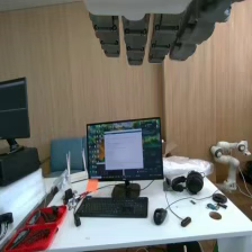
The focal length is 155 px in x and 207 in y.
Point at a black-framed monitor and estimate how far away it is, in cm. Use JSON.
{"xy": [125, 148], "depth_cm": 110.5}
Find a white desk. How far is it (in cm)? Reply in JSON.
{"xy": [113, 231], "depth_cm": 81.0}
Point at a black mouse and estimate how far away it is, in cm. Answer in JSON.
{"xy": [160, 216], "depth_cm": 82.4}
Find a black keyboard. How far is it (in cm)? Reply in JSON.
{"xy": [113, 207], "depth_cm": 96.2}
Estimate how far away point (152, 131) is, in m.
1.08
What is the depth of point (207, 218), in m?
0.82
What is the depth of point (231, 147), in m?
2.49
